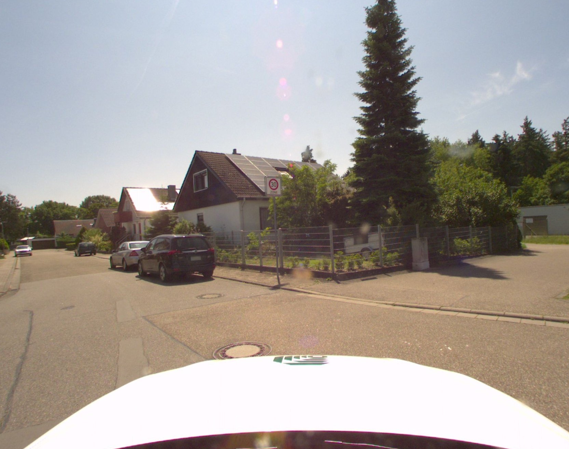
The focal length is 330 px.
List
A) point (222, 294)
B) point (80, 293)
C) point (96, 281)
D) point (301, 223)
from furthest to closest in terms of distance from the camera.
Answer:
1. point (301, 223)
2. point (96, 281)
3. point (80, 293)
4. point (222, 294)

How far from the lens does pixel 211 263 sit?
1190cm

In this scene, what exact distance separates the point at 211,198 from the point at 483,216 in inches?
651

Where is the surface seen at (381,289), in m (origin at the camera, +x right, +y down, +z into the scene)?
(2.38, 1.57, 7.99)

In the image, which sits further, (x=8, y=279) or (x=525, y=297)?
(x=8, y=279)

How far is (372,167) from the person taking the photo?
1576 centimetres

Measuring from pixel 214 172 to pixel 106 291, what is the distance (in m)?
12.2

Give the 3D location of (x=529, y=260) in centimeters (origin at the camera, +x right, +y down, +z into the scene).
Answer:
(1062, 152, 1396)

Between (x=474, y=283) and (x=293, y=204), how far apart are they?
11760 mm

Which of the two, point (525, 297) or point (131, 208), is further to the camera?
point (131, 208)

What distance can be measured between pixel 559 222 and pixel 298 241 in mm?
40358

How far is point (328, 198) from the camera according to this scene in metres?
17.7

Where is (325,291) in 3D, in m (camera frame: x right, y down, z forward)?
(1.04, 1.68, 8.31)

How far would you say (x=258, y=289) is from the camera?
9.24 meters

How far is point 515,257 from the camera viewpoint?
15.2 metres

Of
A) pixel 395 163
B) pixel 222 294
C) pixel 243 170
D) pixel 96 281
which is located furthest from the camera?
pixel 243 170

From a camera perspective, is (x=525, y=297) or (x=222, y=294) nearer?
(x=525, y=297)

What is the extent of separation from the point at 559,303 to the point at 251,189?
663 inches

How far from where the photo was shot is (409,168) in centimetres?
1590

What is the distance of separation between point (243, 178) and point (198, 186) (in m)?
4.59

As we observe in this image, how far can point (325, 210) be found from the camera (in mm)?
17496

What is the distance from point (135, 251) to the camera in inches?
625

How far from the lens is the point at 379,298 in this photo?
23.4 feet
